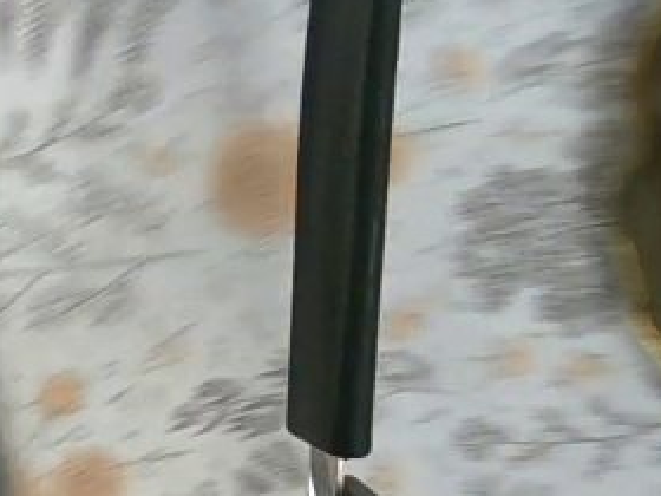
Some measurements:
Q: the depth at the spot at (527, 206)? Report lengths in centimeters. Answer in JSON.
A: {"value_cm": 42.8}
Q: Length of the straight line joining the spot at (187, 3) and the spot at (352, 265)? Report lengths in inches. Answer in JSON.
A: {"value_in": 12.5}
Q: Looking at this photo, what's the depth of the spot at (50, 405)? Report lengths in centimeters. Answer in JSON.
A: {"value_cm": 39.7}
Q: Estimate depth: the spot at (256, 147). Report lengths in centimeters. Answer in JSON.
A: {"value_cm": 41.8}
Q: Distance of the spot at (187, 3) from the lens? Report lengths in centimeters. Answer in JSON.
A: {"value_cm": 42.0}
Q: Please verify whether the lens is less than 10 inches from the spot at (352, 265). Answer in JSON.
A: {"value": true}
